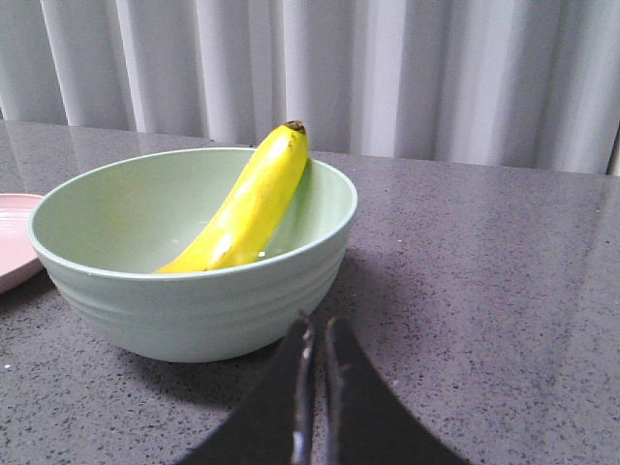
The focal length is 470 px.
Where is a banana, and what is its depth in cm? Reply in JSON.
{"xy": [239, 232], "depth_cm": 33.4}
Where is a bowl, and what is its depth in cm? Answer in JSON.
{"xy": [117, 222], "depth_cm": 35.3}
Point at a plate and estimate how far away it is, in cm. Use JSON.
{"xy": [14, 239], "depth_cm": 43.8}
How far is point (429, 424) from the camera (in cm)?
25.6
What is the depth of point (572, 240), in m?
0.45
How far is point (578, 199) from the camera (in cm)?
53.4
